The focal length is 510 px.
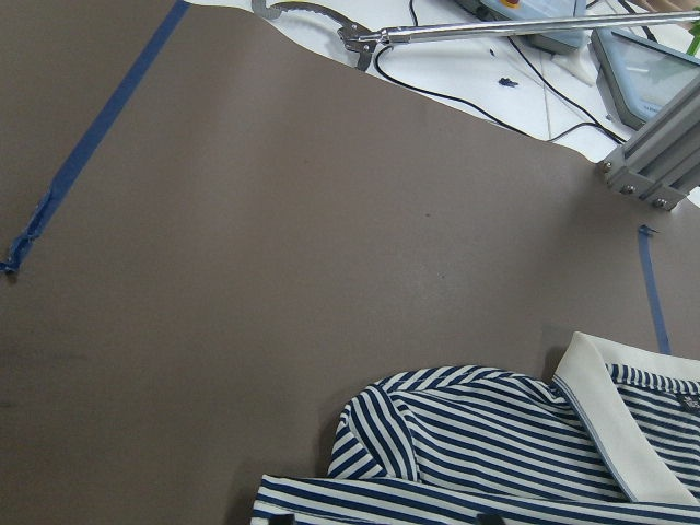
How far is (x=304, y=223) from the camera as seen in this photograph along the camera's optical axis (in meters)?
0.312

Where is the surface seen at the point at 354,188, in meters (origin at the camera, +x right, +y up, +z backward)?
(0.003, 0.051, -0.341)

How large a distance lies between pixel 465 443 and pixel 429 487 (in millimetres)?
42

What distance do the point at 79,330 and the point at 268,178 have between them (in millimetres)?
141

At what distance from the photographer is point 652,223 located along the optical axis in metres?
0.430

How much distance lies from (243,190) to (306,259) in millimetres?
59

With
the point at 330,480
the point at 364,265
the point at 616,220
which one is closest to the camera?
the point at 330,480

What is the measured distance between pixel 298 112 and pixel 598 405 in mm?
271

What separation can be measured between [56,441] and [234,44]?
0.952 feet

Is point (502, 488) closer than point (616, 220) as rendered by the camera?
Yes

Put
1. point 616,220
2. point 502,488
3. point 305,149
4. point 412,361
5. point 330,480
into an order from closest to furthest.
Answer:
point 330,480 → point 502,488 → point 412,361 → point 305,149 → point 616,220

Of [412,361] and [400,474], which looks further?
[412,361]

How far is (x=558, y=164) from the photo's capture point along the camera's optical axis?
0.430 m

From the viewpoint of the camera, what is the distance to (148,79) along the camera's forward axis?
13.02 inches

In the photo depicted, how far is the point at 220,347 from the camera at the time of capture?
0.254 m

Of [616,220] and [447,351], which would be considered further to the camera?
[616,220]

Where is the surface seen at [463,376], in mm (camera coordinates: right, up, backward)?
(63, -63, -287)

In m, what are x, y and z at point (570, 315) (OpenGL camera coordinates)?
(0.150, -0.034, -0.347)

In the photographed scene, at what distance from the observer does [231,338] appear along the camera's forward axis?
0.259 meters

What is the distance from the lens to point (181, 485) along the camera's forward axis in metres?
0.218

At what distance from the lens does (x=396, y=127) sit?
387 millimetres

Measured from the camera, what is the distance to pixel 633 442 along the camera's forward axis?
11.54 inches

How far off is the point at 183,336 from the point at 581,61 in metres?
0.746
